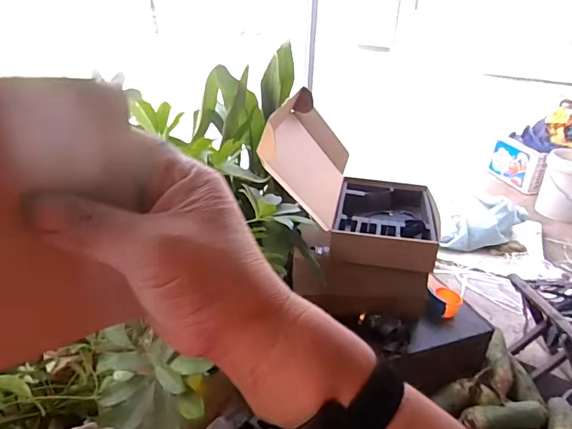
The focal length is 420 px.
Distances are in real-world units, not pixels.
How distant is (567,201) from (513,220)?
340 millimetres

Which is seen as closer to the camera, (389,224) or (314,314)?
(314,314)

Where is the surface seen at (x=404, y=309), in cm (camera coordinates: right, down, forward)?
(31.3, 25.0, 108.6)

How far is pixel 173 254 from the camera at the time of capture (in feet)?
0.582

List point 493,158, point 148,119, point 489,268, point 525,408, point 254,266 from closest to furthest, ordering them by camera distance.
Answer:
point 254,266
point 148,119
point 525,408
point 489,268
point 493,158

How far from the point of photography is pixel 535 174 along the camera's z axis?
7.286 feet

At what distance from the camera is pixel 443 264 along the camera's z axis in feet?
5.673

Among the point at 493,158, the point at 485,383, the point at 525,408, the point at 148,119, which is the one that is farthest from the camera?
the point at 493,158

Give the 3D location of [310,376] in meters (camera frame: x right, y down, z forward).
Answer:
(0.012, 0.080, 0.201)

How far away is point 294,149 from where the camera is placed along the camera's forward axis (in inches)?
46.22

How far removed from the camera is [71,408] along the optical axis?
69.9cm

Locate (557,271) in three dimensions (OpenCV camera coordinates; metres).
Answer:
(1.095, 0.233, 1.670)

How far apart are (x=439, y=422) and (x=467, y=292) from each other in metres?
1.486

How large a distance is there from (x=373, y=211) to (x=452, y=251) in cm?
73.3

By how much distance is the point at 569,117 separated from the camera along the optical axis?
2135 mm

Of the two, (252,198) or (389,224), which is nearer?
(252,198)

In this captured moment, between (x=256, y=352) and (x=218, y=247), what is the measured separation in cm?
5.3

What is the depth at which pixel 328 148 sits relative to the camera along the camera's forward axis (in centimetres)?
128.2

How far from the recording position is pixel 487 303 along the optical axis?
1.492 metres

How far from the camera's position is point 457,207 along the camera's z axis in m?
2.054

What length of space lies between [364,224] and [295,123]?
364mm

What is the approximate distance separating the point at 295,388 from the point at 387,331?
2.939 ft
